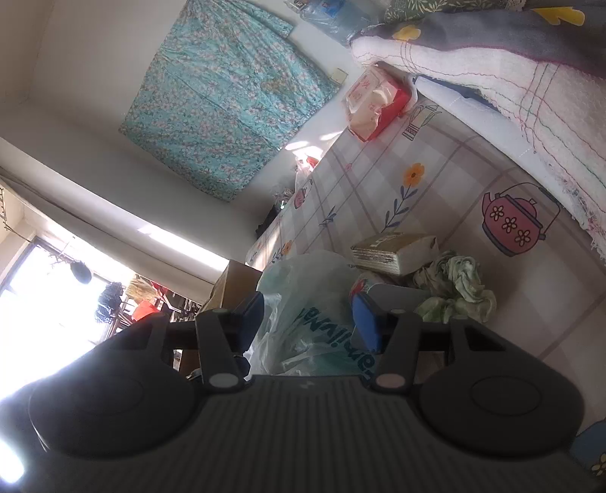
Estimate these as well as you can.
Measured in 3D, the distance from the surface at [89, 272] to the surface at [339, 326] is 3.08 meters.
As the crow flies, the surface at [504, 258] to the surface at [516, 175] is 0.08 meters.
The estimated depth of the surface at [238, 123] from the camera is 1.98 meters.
